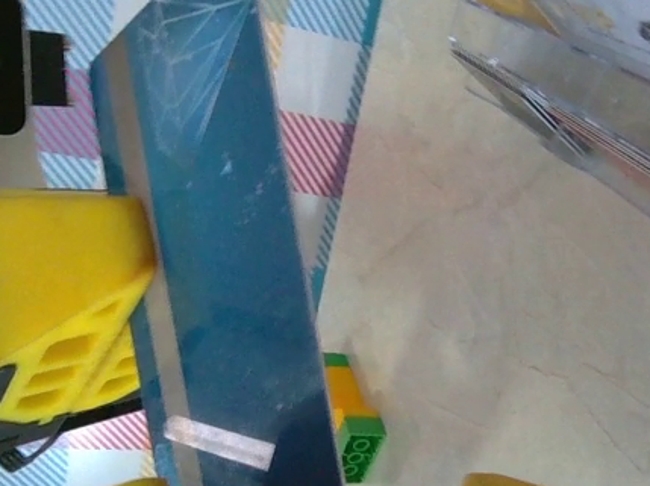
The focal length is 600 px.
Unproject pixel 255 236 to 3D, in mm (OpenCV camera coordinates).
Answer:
(-10, -1, 88)

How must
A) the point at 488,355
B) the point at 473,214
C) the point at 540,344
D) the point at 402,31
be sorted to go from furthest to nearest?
the point at 402,31 → the point at 473,214 → the point at 488,355 → the point at 540,344

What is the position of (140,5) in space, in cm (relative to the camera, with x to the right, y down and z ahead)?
(-18.5, -23.8, 60.5)

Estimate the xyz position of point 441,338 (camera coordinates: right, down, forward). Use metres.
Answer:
(0.081, 0.067, 0.415)

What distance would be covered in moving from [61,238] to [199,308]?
0.03 meters

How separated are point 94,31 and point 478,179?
41.9 centimetres

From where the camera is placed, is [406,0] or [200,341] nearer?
[200,341]

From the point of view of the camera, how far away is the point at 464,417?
1.237 ft

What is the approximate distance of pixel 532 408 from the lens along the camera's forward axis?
0.32m

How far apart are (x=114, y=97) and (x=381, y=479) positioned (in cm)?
42.7

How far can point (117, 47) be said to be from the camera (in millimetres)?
111

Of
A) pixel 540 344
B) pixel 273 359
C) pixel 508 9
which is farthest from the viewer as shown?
pixel 540 344

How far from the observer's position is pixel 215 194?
0.09 metres

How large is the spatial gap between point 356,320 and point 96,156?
0.32 metres

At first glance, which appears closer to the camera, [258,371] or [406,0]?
[258,371]

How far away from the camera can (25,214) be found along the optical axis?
0.349 feet

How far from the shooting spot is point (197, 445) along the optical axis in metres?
0.10

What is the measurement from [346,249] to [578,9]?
398 millimetres

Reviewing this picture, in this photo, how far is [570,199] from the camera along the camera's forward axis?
31.9 cm

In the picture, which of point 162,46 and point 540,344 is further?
point 540,344

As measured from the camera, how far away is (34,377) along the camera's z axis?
11.5 cm

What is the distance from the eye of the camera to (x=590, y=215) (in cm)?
30.4

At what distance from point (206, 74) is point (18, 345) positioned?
0.190 ft
